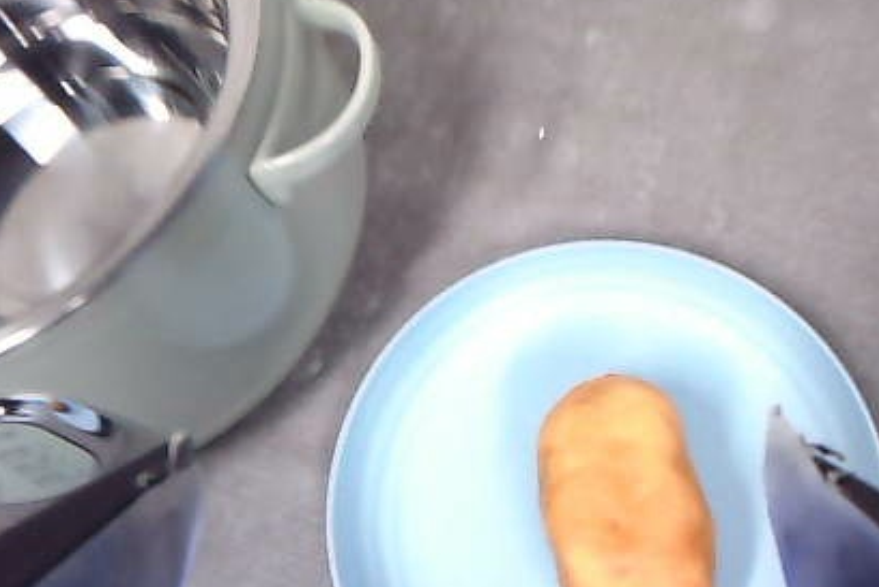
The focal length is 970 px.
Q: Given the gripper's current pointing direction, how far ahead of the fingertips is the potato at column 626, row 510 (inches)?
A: approx. 5.8 inches
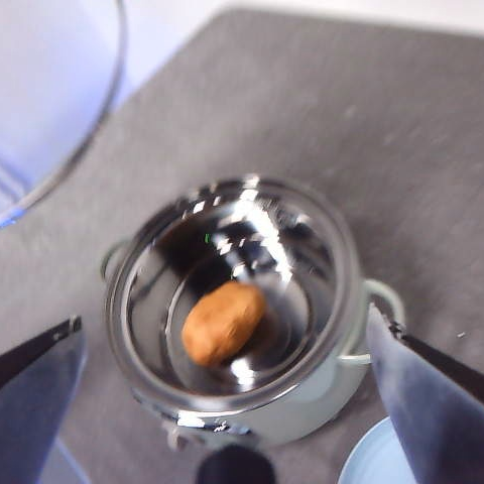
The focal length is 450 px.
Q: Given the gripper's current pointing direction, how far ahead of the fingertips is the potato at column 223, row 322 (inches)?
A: approx. 9.7 inches
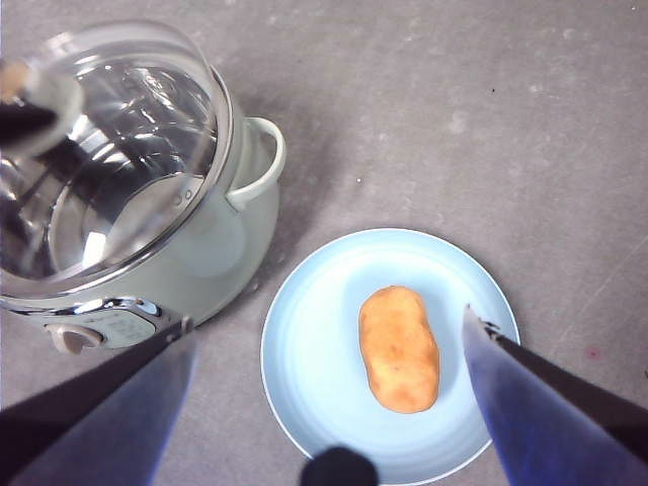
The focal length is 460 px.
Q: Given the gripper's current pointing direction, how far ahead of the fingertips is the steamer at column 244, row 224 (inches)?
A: approx. 8.8 inches
